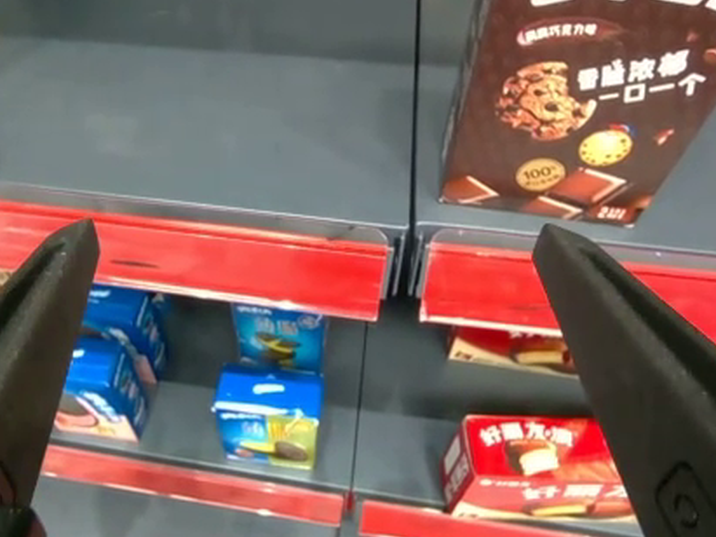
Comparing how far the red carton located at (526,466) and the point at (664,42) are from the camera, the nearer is the point at (664,42).
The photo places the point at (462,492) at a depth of 542mm.
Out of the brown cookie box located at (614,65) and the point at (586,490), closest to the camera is the brown cookie box located at (614,65).
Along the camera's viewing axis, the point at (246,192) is 296mm out.
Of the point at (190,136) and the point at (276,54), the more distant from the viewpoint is the point at (276,54).
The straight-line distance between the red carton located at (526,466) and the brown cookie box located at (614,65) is 391mm.
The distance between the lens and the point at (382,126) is 340mm.
